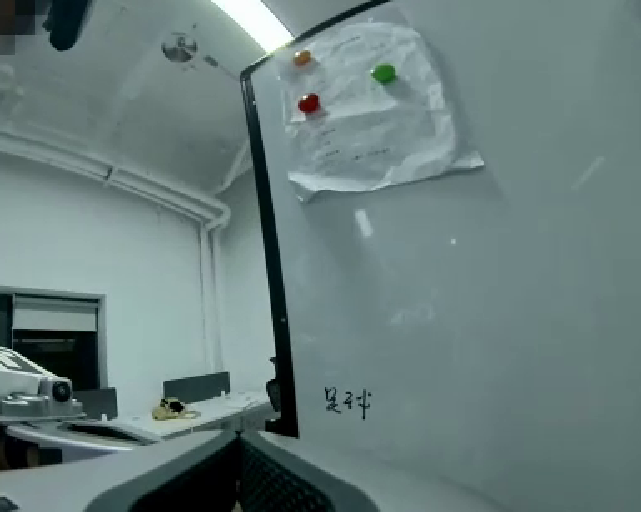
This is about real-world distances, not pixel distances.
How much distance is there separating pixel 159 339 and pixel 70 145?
74.19 inches

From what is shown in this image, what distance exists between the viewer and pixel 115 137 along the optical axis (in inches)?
80.35

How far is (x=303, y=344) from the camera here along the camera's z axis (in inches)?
10.60

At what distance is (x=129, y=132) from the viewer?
2.13 metres

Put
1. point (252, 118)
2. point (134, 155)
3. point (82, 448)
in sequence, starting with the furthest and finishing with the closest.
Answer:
point (134, 155) > point (252, 118) > point (82, 448)

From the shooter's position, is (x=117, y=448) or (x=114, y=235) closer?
(x=117, y=448)

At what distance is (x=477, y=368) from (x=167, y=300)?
101.85 inches

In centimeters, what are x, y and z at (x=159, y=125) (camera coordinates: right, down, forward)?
(-159.4, -148.9, 225.8)

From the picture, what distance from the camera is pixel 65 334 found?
1274 millimetres

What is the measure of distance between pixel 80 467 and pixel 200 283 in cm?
292.7

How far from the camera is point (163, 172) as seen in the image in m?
2.23

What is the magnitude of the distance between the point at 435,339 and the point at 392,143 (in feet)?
0.68

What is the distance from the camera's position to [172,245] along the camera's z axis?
2439 millimetres

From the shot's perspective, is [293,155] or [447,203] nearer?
[447,203]

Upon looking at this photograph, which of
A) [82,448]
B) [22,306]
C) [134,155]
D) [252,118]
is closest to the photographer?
[82,448]

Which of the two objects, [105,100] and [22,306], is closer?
[22,306]

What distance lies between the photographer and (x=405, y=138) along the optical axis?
282 millimetres

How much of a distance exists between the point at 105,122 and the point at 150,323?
84.37 inches

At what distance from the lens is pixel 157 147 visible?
7.947 ft

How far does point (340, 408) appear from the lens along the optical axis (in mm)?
237

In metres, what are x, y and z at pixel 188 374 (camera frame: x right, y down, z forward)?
(-1.274, 1.175, 2.075)

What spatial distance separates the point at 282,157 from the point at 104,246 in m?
2.28

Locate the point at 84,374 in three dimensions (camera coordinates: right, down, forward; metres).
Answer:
(-1.872, 0.911, 1.289)
